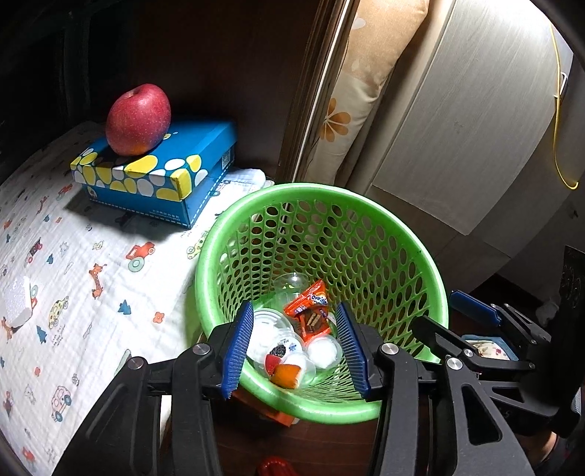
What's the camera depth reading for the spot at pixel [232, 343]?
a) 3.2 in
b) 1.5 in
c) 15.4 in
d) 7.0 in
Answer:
a
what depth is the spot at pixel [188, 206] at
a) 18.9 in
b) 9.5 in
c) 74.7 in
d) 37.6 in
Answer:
b
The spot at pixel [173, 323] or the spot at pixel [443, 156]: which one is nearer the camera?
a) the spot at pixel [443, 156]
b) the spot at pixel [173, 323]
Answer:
b
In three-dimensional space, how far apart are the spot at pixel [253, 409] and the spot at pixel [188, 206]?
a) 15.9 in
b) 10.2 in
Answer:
a
